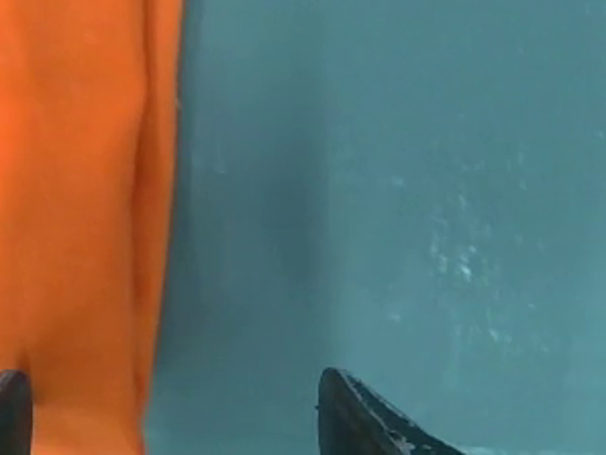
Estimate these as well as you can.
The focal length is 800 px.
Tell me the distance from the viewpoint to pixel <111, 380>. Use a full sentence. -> From the lens, pixel <111, 380> is about 14.4 centimeters away.
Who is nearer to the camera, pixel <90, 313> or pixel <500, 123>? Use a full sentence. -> Of pixel <90, 313> and pixel <500, 123>, the one in front from the camera's view is pixel <90, 313>.
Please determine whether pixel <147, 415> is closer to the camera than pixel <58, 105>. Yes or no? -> No
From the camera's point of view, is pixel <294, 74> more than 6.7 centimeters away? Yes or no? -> Yes
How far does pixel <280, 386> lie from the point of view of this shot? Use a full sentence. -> Pixel <280, 386> appears at a camera distance of 17.0 centimeters.
